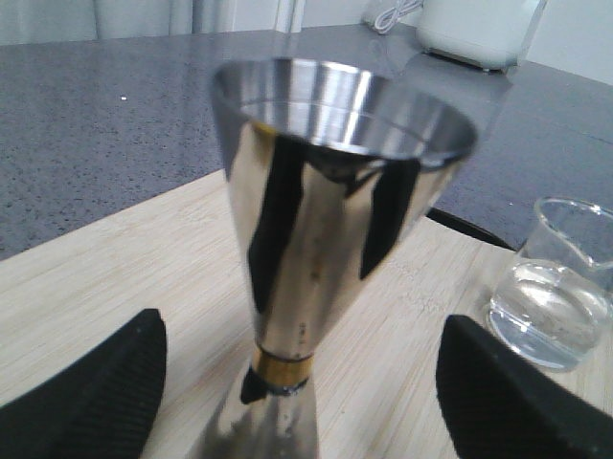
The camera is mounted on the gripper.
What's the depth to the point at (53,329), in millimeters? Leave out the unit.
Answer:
170
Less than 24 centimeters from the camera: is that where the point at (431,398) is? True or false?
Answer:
True
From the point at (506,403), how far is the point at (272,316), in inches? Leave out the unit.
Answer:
1.8
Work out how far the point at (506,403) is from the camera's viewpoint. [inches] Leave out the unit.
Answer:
3.3
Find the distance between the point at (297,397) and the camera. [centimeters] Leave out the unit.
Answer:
11.3
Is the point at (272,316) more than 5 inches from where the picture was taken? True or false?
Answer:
False
